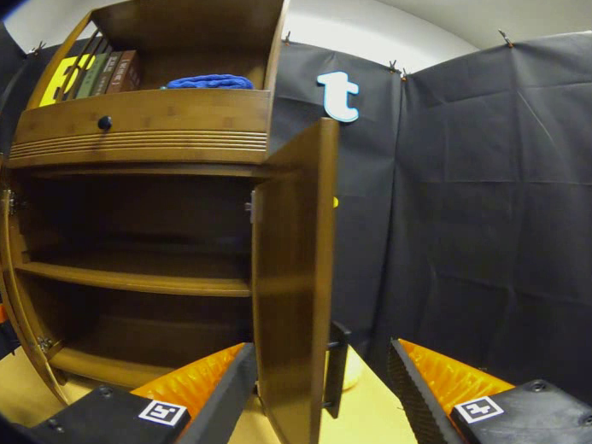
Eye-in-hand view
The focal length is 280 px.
Using depth, how far is the spot at x=345, y=105 from the spot at x=361, y=245? About 693 millimeters.
Is it more than 2000 millimeters from the camera to the spot at x=394, y=77? Write 1 for yes and 0 for no. 0
What's the distance to the spot at x=185, y=149 from the camera position? About 394 millimeters.
Could you figure out which of the spot at x=164, y=279 and the spot at x=289, y=137 is farther away? The spot at x=289, y=137.
The spot at x=99, y=135 is it farther from camera than the spot at x=361, y=245? Write 1 for yes and 0 for no. 0
